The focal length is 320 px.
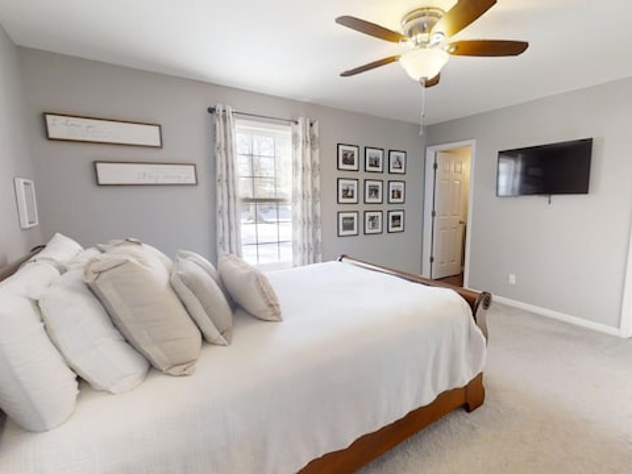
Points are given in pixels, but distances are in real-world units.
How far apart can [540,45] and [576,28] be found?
0.25m

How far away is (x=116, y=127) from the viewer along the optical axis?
9.46 ft

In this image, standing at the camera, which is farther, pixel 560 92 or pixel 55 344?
pixel 560 92

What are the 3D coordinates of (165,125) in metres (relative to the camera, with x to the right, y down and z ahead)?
(-1.34, -1.01, 3.08)

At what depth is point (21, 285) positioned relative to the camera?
3.85ft

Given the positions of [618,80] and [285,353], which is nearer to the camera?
[285,353]

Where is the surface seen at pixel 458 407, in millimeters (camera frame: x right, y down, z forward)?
(905, 1072, 1889)

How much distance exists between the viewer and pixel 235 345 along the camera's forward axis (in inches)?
54.6

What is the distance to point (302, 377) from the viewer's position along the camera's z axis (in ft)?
4.05

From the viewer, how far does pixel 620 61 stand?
2.25 meters

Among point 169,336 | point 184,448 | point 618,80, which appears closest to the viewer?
point 184,448

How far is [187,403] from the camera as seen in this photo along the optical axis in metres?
1.07

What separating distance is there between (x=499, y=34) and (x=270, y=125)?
2.31m

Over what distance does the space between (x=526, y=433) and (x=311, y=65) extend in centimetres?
302

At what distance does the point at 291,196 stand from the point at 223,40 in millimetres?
1704

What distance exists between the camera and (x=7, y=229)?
6.87 feet

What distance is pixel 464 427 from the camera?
1740 millimetres

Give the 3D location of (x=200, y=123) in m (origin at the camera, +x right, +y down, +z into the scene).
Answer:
(-1.08, -1.10, 3.21)

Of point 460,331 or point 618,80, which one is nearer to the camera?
point 460,331

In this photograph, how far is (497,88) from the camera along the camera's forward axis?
116 inches

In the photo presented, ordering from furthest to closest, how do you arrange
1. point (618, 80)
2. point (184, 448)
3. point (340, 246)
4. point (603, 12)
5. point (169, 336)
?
1. point (340, 246)
2. point (618, 80)
3. point (603, 12)
4. point (169, 336)
5. point (184, 448)

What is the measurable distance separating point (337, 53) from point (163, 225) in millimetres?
2174

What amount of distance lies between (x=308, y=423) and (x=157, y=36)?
103 inches
